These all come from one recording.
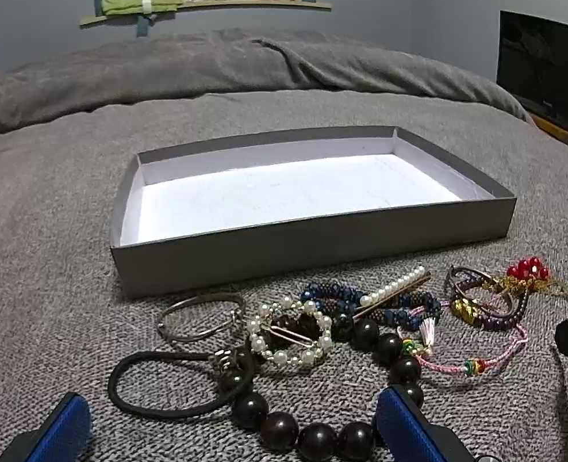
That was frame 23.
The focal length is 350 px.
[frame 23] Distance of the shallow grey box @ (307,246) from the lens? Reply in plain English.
Estimated at 7.9 inches.
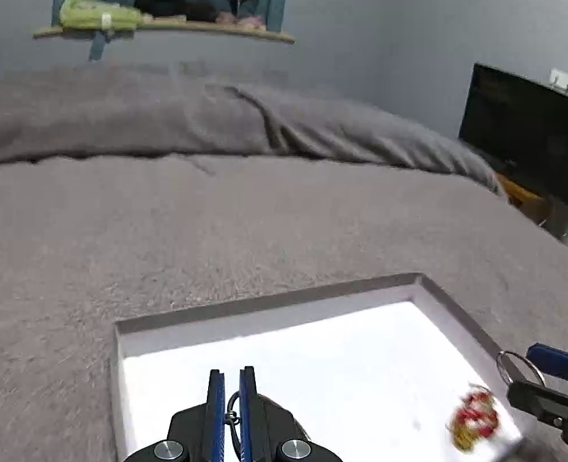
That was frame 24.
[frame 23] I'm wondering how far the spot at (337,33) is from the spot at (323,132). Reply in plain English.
91.4 inches or so.
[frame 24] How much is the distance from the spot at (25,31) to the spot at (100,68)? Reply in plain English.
47.2 inches
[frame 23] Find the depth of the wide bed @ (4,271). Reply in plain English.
Looks like 8.4 inches.
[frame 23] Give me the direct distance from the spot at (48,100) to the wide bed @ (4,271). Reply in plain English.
It's about 26.8 inches.
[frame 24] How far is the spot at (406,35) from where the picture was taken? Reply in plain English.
The camera is 81.2 inches from the spot at (406,35).
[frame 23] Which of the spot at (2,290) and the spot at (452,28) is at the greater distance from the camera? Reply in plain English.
The spot at (452,28) is further.
